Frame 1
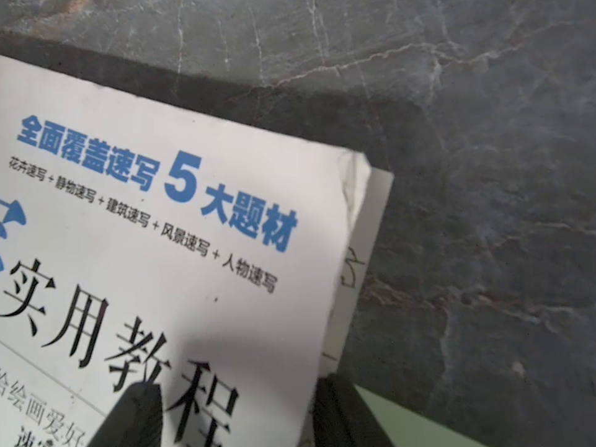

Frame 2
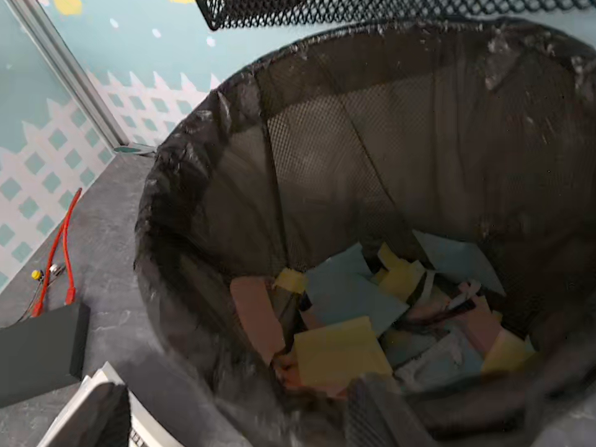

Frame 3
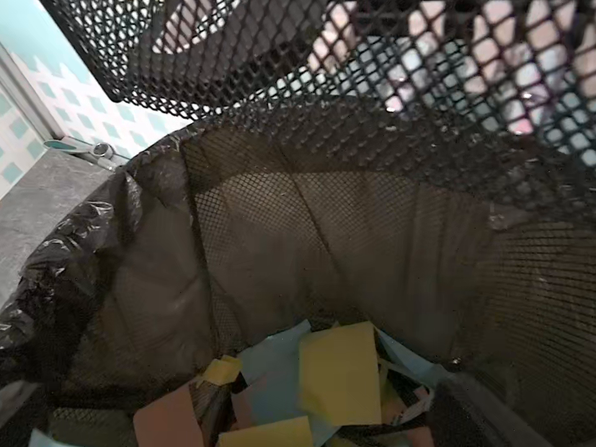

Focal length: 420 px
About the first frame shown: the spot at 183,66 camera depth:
13.4 centimeters.
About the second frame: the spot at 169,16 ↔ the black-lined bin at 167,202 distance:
36.6 centimeters.
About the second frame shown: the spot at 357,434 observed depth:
10.1 centimeters.
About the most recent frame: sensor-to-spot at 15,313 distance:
17.7 centimeters.
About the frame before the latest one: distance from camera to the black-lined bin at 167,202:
26.9 centimeters.
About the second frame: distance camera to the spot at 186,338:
19.0 centimeters.
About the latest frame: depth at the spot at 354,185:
26.0 centimeters.
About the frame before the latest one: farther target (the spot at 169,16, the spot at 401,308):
The spot at 169,16.
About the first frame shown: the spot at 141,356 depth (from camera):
10.9 centimeters.
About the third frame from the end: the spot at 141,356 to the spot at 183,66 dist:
8.6 centimeters.
